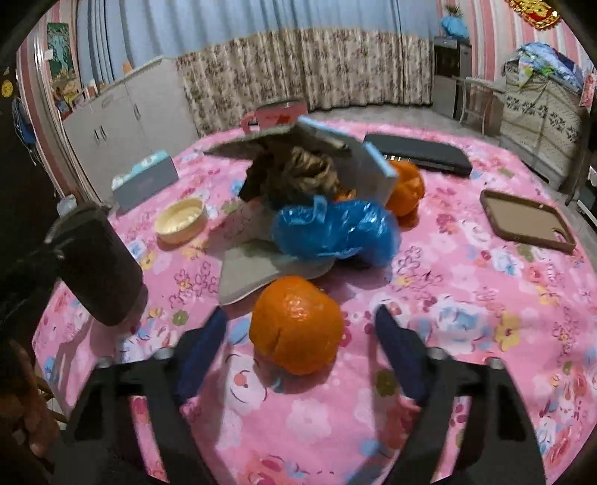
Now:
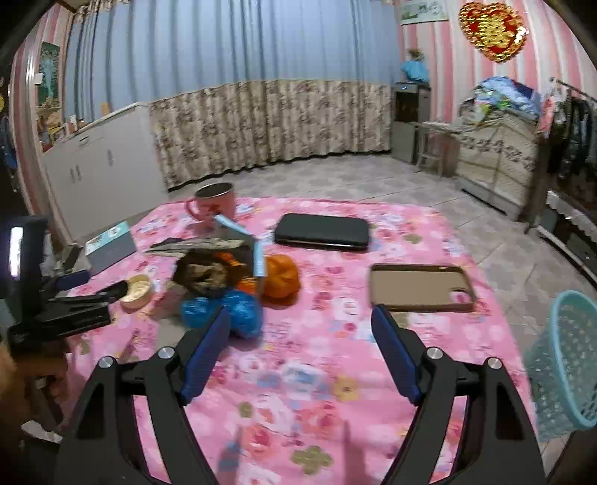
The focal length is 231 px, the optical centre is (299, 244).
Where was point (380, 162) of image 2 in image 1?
[421, 115]
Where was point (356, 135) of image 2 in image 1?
[396, 86]
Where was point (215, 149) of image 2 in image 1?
[250, 98]
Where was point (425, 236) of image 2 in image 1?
[516, 173]
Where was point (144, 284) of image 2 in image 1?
[193, 212]
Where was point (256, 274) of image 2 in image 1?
[383, 175]
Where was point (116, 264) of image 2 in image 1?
[150, 198]
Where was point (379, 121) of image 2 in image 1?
[419, 74]
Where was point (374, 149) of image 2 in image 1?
[415, 101]
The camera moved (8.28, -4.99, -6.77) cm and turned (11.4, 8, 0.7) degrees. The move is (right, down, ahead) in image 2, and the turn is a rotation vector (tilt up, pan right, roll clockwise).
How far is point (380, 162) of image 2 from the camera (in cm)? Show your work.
Same point in image 1: (421, 115)
Lens distortion: too large to triangulate
Estimated depth ≈ 244.8 cm
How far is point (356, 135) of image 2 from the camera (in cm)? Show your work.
Same point in image 1: (396, 86)
Lens distortion: too large to triangulate
Estimated depth ≈ 254.9 cm
